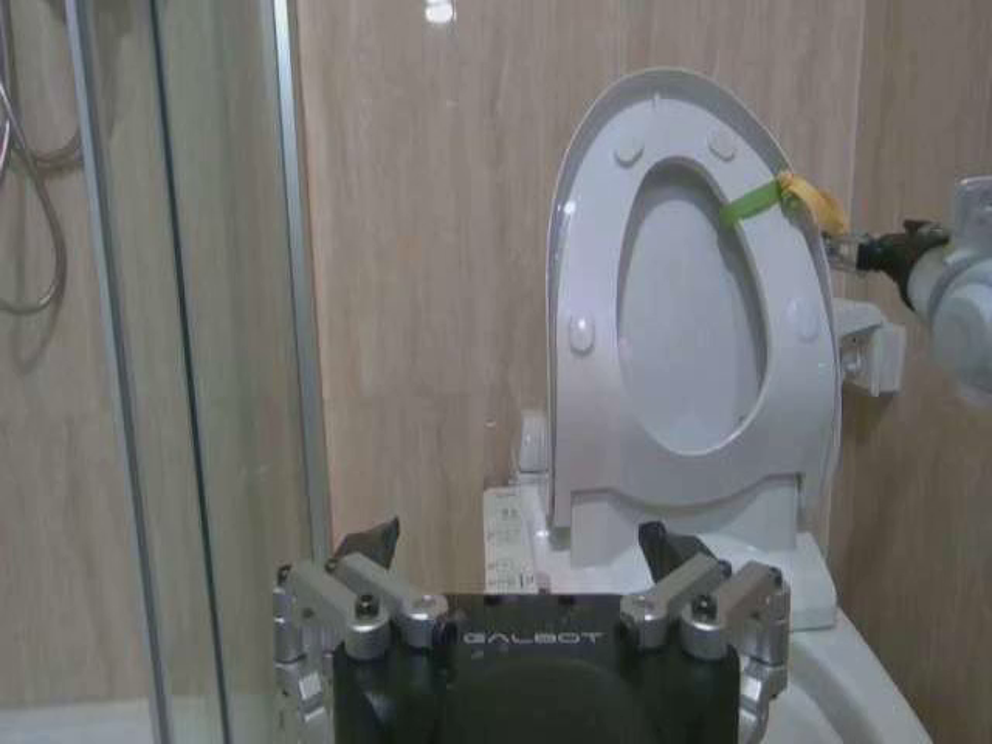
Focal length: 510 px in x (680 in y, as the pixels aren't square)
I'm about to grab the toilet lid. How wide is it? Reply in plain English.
Roughly 0.362 meters.
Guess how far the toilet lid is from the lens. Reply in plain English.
Around 0.707 meters.
